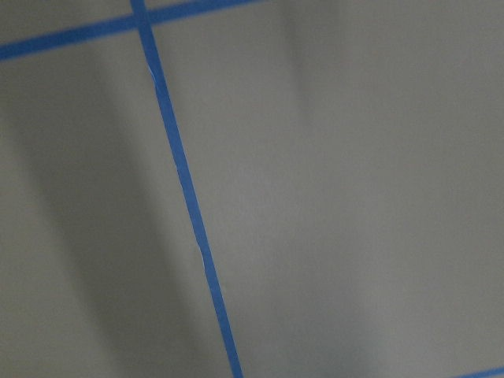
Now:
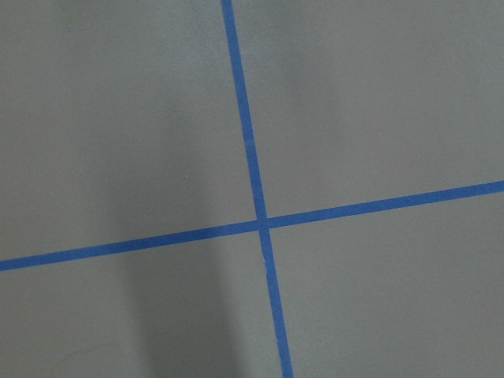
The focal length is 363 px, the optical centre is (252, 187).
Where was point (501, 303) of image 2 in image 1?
[430, 153]
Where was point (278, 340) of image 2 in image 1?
[191, 202]
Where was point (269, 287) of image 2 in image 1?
[177, 145]
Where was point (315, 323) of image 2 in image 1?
[231, 182]
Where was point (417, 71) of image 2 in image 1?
out of view
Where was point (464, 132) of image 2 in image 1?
out of view
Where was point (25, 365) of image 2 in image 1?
out of view
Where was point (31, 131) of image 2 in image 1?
out of view
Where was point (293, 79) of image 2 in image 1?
out of view
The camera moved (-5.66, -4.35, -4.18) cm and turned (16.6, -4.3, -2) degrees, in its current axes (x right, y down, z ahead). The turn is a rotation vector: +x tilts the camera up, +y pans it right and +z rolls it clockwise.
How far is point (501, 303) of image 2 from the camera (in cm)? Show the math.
In image 1: (430, 153)
Lens distortion: small
Without the rotation = (430, 153) rotated by (-16.6, 4.3, 2) degrees = (468, 267)
Shift in y = 267 − 303 = -36 px
Pixels from centre = 267 − 187 = 80 px
Depth = (focal length × move down − pixels from centre × move ahead) / shift = (363 × (-4.35) − 80 × (-4.18)) / (-36) = (-1579.05 − (-334.4)) / (-36) = -1244.65 / (-36) = 34.6 cm
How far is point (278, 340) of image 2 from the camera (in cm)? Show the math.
In image 1: (191, 202)
Lens distortion: small
Without the rotation = (191, 202) rotated by (-16.6, 4.3, 2) degrees = (214, 309)
Shift in x = 214 − 278 = -64 px
Pixels from centre = 214 − 252 = -38 px
Depth = (focal length × move right − pixels from centre × move ahead) / shift = (363 × (-5.66) − (-38) × (-4.18)) / (-64) = (-2054.58 − 158.84) / (-64) = -2213.42 / (-64) = 34.6 cm
